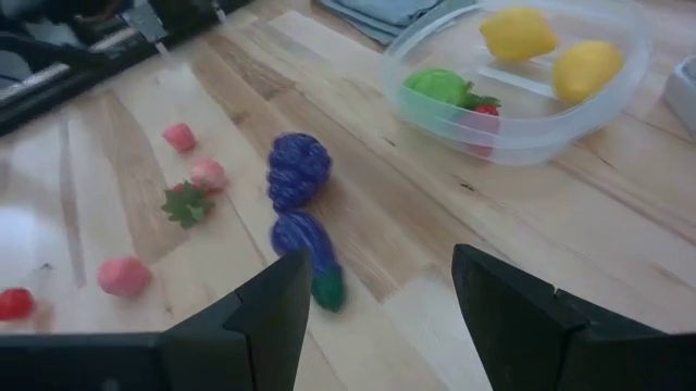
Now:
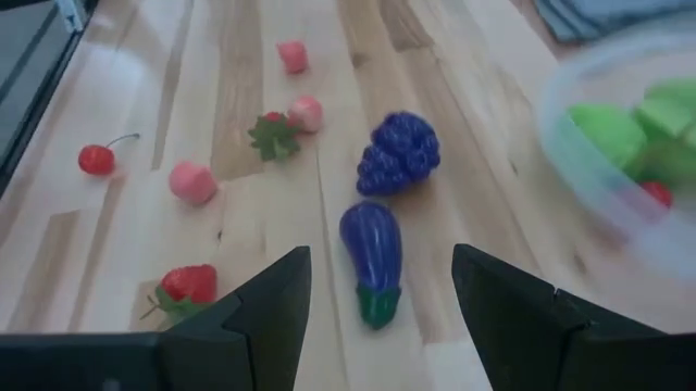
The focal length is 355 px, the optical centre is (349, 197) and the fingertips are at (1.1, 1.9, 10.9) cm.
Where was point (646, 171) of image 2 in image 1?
[470, 100]
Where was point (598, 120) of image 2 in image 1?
[425, 79]
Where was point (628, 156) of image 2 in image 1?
[456, 96]
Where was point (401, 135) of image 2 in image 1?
[290, 150]
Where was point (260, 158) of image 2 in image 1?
[182, 228]
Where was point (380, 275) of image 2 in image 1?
[318, 265]
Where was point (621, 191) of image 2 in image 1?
[465, 120]
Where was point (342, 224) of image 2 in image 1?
[273, 242]
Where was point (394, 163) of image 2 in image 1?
[293, 175]
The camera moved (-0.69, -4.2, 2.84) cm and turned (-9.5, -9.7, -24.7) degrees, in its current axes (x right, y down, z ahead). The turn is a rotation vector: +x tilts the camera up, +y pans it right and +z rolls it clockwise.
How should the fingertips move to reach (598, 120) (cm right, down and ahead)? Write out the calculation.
In image 1: (425, 79)
Lens distortion: small
With the camera's turn undone = (425, 79) rotated by (9.5, 9.7, 24.7) degrees = (560, 64)
Shift in y = 64 - 120 = -56 px
Pixels from centre = 64 - 197 = -133 px
Depth = (focal length * move down - pixels from centre * move ahead) / shift = (355 * (-4.2) - (-133) * 2.84) / (-56) = (-1491 - (-377.72)) / (-56) = -1113.28 / (-56) = 19.9 cm
Right of the camera ~ 14.2 cm
Down from the camera ~ -4.4 cm
From the fingertips = (right, down, depth) - fingertips = (14.2, -4.4, 19.9) - (1.1, 1.9, 10.9) = (13.1, -6.3, 9.0) cm
Between the fingers? no
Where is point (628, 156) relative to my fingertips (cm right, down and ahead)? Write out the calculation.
In image 1: (456, 96)
Lens distortion: small
With the camera's turn undone = (456, 96) rotated by (9.5, 9.7, 24.7) degrees = (584, 96)
Shift in y = 96 - 156 = -60 px
Pixels from centre = 96 - 197 = -101 px
Depth = (focal length * move down - pixels from centre * move ahead) / shift = (355 * (-4.2) - (-101) * 2.84) / (-60) = (-1491 - (-286.84)) / (-60) = -1204.16 / (-60) = 20.1 cm
Right of the camera ~ 16.0 cm
Down from the camera ~ -2.3 cm
From the fingertips = (right, down, depth) - fingertips = (16.0, -2.3, 20.1) - (1.1, 1.9, 10.9) = (14.9, -4.2, 9.2) cm
Between the fingers? no
